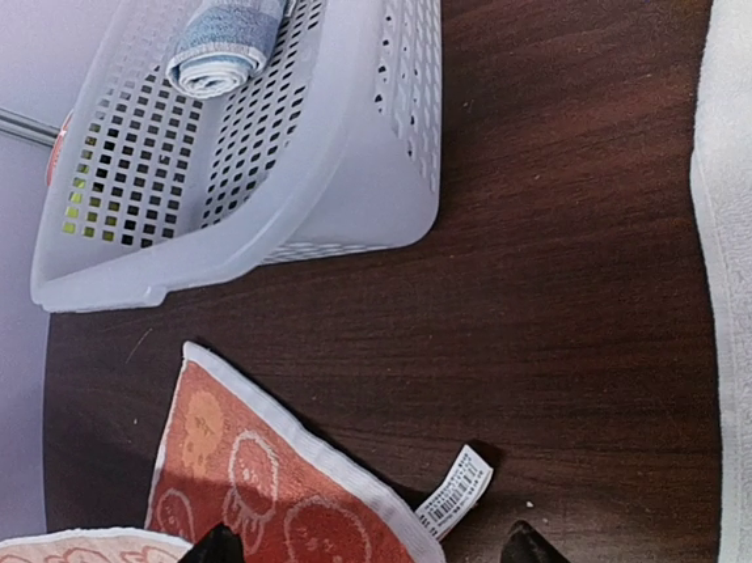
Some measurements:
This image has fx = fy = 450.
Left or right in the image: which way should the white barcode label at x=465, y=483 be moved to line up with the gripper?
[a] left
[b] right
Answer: a
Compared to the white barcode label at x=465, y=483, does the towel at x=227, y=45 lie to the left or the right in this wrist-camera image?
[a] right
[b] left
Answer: b
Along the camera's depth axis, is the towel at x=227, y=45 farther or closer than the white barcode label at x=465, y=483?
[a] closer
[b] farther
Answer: b
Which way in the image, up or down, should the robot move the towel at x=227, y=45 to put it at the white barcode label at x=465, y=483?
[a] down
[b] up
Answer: a
